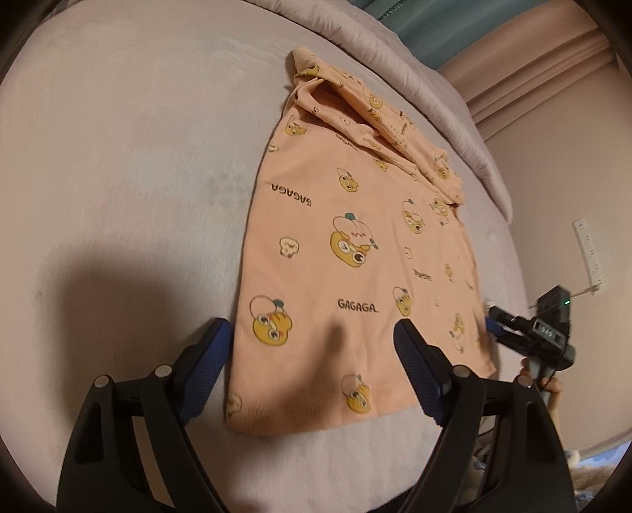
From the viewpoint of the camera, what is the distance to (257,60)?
0.21 meters

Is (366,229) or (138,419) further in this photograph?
(366,229)

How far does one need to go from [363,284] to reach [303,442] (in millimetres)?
110

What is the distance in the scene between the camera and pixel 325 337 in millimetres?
137

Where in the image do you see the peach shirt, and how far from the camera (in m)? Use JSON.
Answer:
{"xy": [355, 245], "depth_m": 0.179}

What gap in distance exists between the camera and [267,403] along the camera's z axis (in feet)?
0.34

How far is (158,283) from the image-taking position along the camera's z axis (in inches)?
4.01

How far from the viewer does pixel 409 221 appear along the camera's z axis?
23.6cm

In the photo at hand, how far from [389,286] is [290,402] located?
11.3cm

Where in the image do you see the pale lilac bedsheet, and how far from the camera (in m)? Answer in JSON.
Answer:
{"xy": [130, 166], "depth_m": 0.108}

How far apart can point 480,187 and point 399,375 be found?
2.421 feet

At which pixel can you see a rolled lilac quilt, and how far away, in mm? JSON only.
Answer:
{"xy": [434, 79], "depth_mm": 730}

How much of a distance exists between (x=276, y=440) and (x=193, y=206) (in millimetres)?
135

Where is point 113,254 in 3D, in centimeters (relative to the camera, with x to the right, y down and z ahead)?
(-10.0, -0.4, 9.1)

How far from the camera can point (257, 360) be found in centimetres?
11.2

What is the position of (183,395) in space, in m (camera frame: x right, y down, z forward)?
(-0.043, 0.043, 0.063)

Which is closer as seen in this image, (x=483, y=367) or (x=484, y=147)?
(x=483, y=367)

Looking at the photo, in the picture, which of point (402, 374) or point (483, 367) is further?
point (483, 367)

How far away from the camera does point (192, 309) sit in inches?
4.24

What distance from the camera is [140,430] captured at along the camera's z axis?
6.9 centimetres
